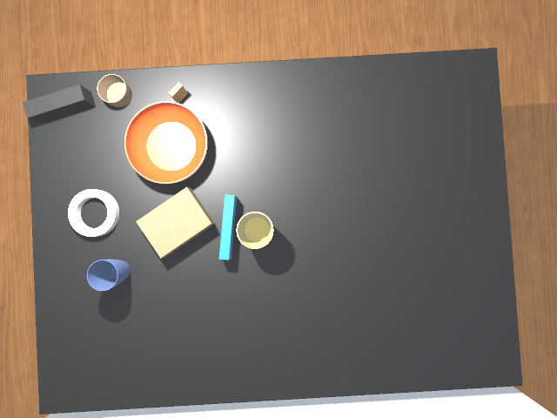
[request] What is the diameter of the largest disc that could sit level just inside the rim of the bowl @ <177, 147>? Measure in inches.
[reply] 7
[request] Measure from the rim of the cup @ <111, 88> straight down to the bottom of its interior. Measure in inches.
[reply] 2
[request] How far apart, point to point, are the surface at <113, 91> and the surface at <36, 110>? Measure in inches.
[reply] 7
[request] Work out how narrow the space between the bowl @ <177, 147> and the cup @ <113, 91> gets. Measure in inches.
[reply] 2
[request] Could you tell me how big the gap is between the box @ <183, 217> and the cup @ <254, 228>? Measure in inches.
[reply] 3
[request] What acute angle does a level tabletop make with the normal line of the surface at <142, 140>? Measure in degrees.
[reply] 54
